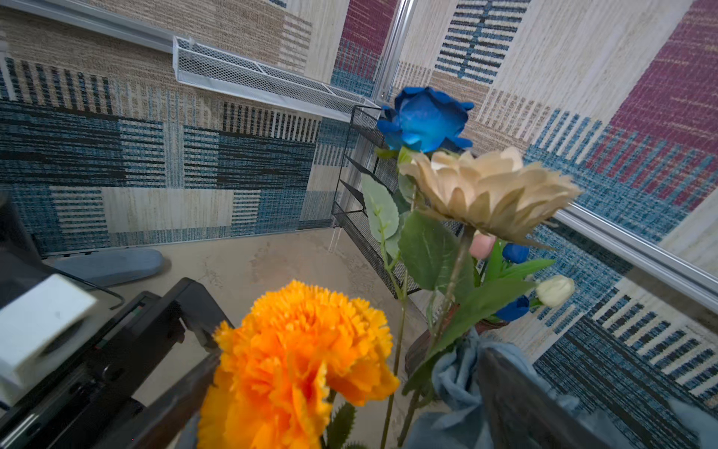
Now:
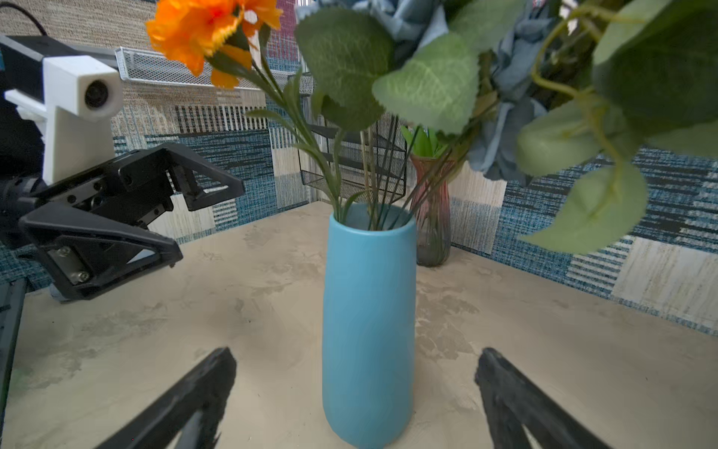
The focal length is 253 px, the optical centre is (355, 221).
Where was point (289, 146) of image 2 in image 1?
[331, 165]
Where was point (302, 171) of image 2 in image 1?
[336, 191]
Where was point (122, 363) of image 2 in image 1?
hidden
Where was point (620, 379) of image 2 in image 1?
out of view
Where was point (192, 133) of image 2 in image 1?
[234, 132]
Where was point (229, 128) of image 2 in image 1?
[275, 135]
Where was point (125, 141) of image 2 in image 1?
[161, 127]
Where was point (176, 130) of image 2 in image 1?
[218, 127]
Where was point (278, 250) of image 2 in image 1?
hidden
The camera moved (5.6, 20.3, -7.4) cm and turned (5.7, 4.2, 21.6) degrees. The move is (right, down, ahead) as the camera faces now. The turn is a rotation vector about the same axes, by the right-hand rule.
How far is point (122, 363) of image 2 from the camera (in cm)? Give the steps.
Same point in image 1: hidden, so can't triangulate
Depth ≈ 33.7 cm
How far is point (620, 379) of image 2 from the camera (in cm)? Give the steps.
Same point in image 1: out of view, so can't triangulate
Depth ≈ 31.3 cm
